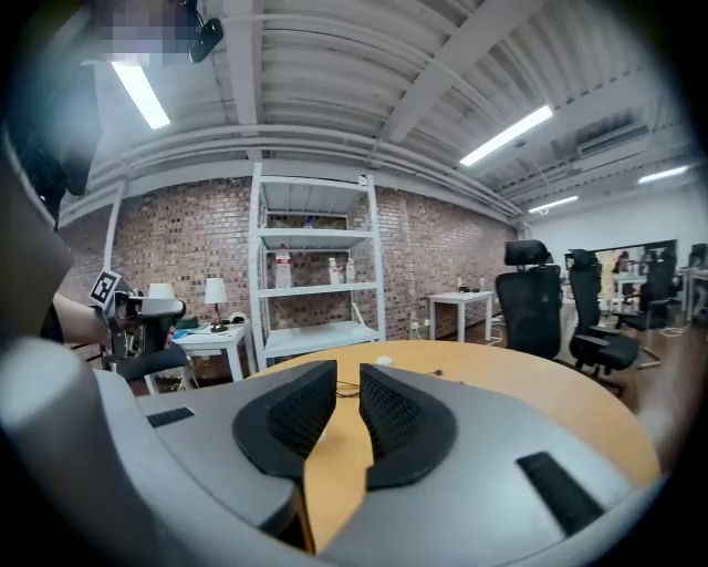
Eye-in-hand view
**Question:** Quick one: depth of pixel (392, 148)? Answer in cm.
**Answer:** 153.5 cm.

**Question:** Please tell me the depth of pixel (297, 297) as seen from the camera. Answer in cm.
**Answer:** 165.6 cm.

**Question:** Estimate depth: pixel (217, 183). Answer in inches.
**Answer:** 54.7 in.

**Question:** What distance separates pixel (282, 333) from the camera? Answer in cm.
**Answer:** 139.0 cm.

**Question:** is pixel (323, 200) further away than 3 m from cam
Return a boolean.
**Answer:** False

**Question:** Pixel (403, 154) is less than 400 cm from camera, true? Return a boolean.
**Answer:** True

